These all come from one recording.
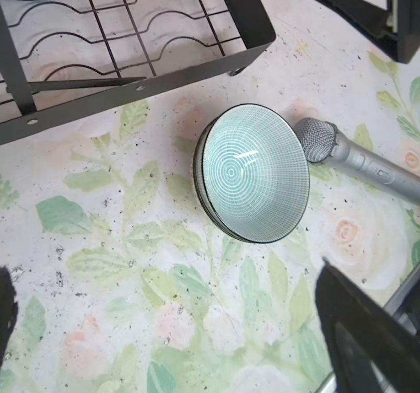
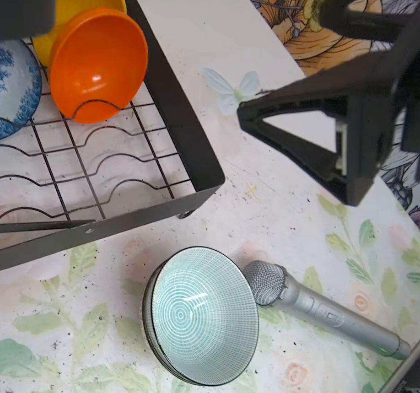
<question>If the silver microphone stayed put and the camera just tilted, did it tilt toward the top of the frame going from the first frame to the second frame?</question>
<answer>Yes.</answer>
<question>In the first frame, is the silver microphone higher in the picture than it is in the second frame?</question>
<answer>Yes.</answer>
